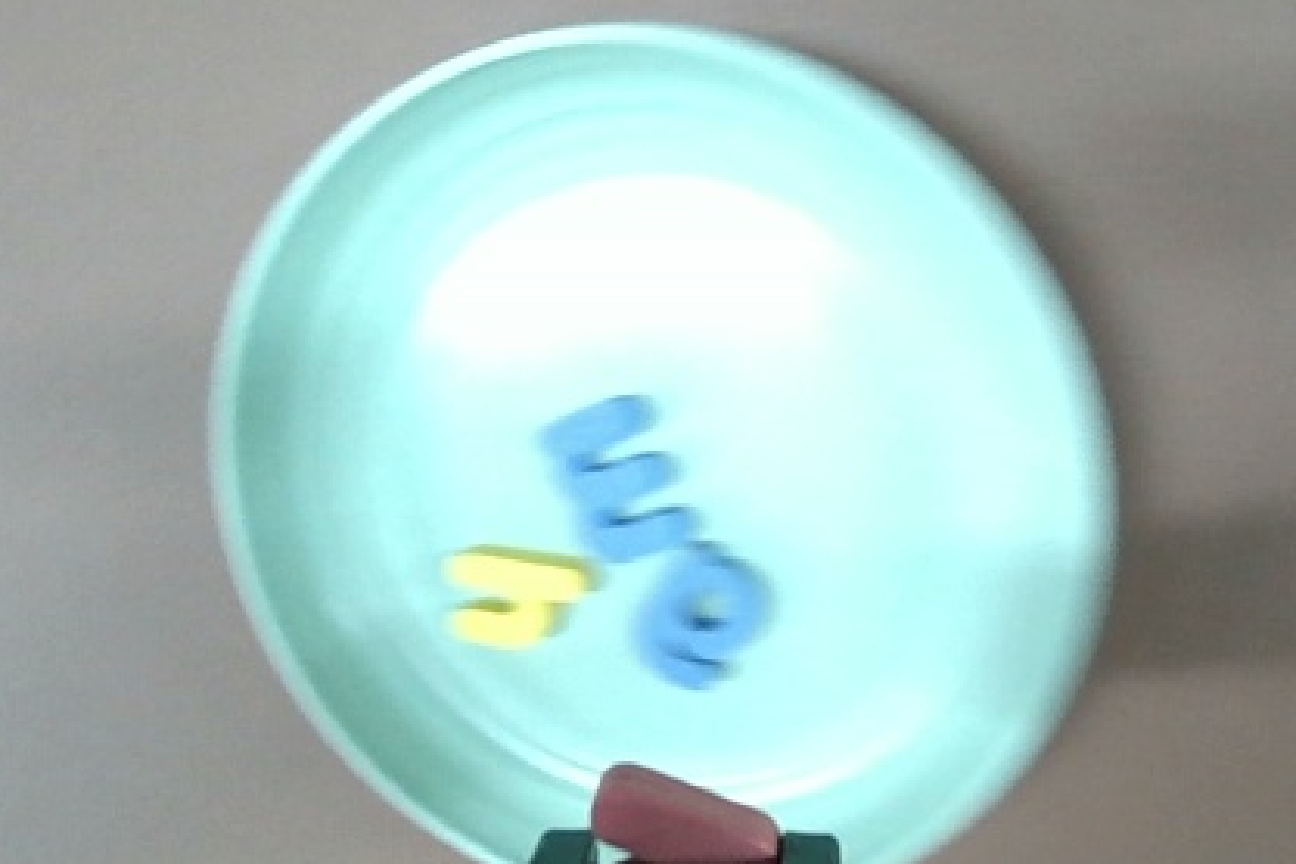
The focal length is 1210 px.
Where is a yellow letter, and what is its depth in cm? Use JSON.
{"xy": [520, 598], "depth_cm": 28.8}
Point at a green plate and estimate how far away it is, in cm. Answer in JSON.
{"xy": [352, 225], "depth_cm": 26.7}
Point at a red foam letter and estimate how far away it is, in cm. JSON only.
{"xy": [679, 859], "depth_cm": 14.6}
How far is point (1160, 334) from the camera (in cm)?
24.9
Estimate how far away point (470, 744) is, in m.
0.299
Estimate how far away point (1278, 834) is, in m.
0.270
